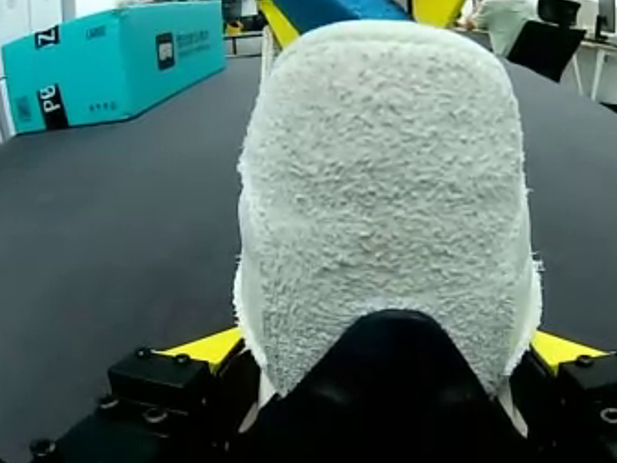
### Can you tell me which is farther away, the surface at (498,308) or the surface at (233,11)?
the surface at (233,11)

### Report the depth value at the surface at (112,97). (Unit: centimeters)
47.0 cm

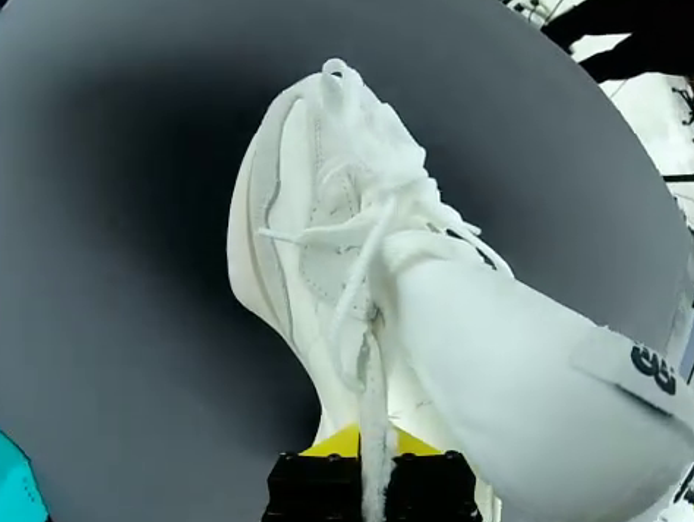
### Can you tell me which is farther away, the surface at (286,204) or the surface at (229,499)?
the surface at (229,499)

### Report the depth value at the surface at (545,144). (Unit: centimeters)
23.8 cm

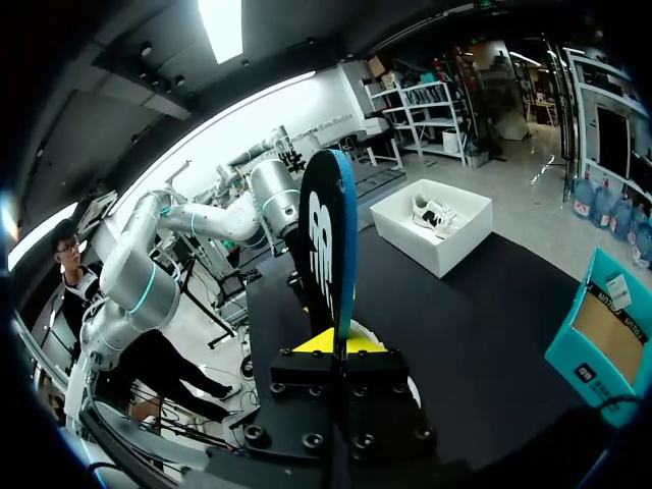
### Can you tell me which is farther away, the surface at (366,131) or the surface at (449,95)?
the surface at (366,131)

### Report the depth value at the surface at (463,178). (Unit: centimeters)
256.3 cm

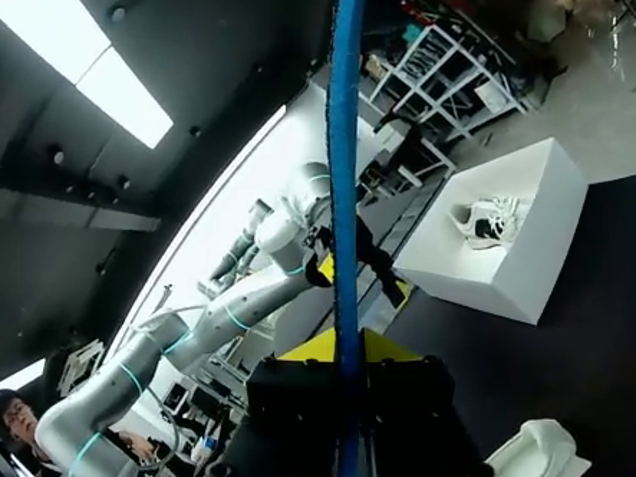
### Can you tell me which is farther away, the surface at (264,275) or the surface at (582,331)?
the surface at (264,275)

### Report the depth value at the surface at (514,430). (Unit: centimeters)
28.9 cm

